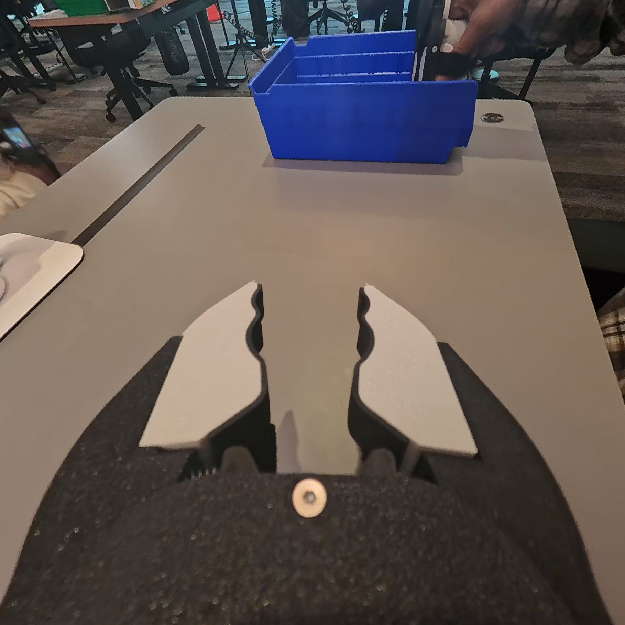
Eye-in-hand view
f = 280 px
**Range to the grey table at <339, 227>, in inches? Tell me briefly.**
The grey table at <339, 227> sits about 13.5 inches away.

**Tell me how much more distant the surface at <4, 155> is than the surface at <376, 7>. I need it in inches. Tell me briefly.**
My estimate is 27.6 inches.

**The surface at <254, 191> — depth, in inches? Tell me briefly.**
The surface at <254, 191> sits about 15.8 inches away.

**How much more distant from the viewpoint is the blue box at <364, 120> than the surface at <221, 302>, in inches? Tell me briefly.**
Looks like 10.1 inches.

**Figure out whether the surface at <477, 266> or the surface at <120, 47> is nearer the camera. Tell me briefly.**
The closer one is the surface at <477, 266>.

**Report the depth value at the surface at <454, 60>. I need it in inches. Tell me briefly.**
It's 13.3 inches away.

